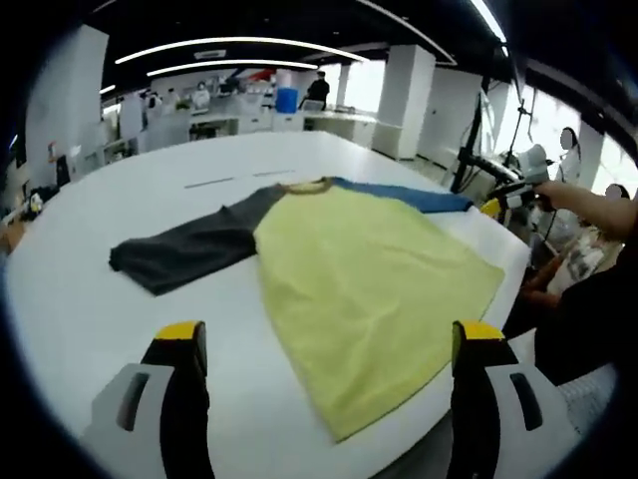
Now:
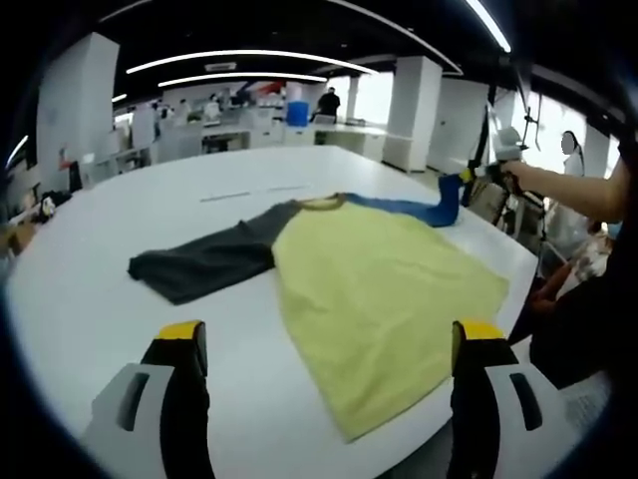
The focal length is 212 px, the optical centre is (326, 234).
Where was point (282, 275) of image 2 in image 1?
[265, 262]
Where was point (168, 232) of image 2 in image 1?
[151, 220]
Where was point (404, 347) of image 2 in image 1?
[394, 338]
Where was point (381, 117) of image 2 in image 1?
[371, 105]
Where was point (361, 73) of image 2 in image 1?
[352, 60]
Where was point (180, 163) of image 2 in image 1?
[167, 150]
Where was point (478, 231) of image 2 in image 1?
[469, 218]
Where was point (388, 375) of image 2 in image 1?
[377, 368]
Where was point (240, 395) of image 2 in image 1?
[222, 391]
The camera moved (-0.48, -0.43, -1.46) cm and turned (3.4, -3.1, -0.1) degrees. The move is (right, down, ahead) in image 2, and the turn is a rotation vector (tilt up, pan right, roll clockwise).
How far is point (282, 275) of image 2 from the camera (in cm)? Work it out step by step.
In image 1: (265, 262)
Lens distortion: small
With the camera's turn undone = (265, 262) rotated by (-3.4, 3.1, 0.1) degrees = (277, 274)
Disparity in x = 277 − 282 = -5 px, too small to triangulate
Estimated depth ≈ 26.8 cm
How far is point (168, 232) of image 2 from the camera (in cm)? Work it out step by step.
In image 1: (151, 220)
Lens distortion: too large to triangulate
Estimated depth ≈ 32.6 cm
